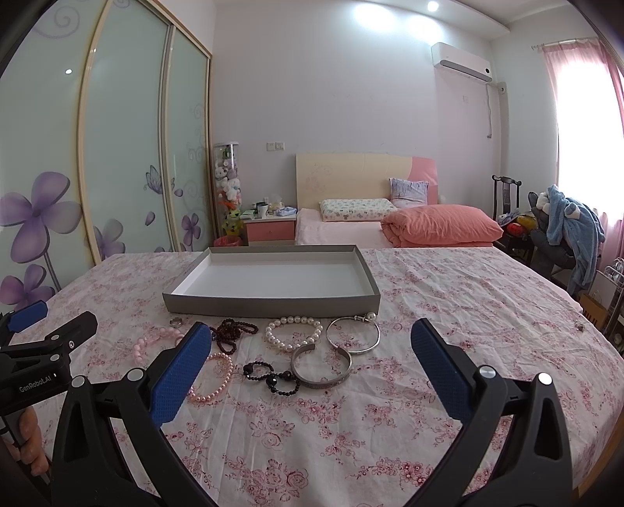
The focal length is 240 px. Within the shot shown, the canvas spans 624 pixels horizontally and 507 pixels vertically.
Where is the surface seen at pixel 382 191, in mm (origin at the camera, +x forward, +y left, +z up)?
(2272, -701, 611)

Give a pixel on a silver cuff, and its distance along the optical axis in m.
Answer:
[322, 367], 0.241 m

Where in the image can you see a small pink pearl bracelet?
[213, 378]

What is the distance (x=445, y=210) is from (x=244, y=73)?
88.14 inches

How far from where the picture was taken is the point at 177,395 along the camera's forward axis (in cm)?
6.7

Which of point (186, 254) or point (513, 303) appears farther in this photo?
point (186, 254)

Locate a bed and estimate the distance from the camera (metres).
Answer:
(338, 233), 1.667 metres

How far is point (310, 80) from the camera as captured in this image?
6.374ft

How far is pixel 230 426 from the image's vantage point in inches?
6.53

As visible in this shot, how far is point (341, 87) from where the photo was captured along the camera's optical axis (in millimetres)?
1973

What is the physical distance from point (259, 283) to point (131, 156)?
4.224 ft

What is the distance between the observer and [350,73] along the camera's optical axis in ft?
6.285

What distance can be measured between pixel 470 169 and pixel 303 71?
84.90 inches

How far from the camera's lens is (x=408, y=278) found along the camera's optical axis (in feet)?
1.389

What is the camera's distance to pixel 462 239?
1162mm

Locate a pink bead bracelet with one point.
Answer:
(149, 341)

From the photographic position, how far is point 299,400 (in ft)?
0.653

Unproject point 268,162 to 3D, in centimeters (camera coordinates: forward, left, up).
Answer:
(222.6, 41.7, 89.1)

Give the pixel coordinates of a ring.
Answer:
(176, 322)

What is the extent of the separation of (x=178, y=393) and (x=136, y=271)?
0.543m

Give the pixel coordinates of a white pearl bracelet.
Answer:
[293,332]

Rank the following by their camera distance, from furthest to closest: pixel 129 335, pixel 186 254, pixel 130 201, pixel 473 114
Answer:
pixel 473 114, pixel 130 201, pixel 186 254, pixel 129 335

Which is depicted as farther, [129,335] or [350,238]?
[350,238]
